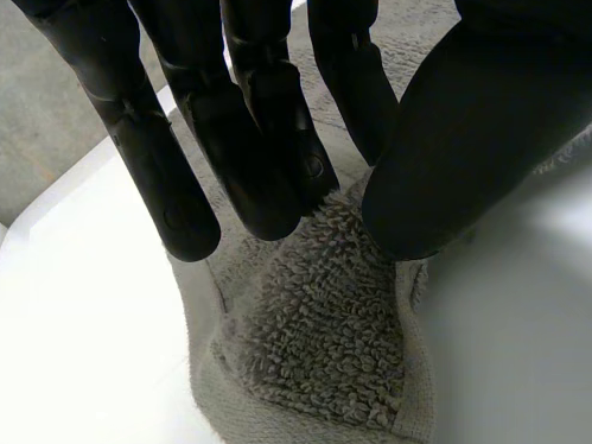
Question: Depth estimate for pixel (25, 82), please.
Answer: 60.0 centimetres from the camera.

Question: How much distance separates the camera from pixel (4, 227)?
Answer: The camera is 62.6 centimetres from pixel (4, 227).

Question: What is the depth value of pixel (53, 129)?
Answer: It's roughly 62.8 centimetres from the lens.

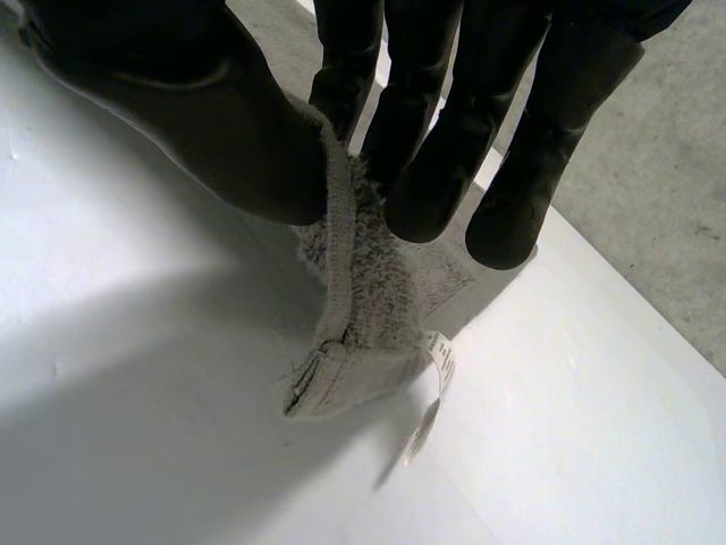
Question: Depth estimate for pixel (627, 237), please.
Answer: 60.6 centimetres from the camera.

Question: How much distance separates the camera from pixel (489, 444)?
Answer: The camera is 20.8 centimetres from pixel (489, 444).

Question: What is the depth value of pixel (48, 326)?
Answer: It's roughly 12.8 centimetres from the lens.

